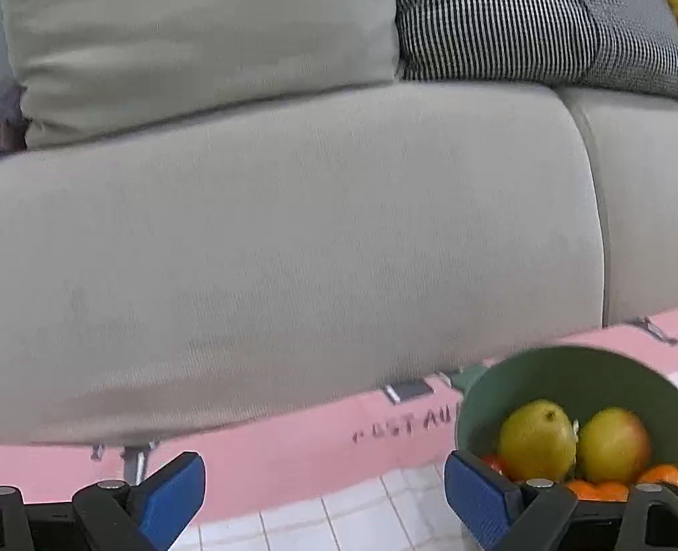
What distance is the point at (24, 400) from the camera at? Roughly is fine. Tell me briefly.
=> About 0.41 m.
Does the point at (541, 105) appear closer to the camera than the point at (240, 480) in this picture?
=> No.
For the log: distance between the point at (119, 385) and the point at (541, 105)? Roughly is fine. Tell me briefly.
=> Just about 0.53 m.
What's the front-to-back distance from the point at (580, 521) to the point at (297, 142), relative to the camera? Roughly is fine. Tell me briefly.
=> 0.38 m behind.
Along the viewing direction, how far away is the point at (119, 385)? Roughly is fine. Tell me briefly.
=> Maybe 0.42 m.
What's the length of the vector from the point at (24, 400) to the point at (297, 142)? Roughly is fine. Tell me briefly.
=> Roughly 0.36 m.
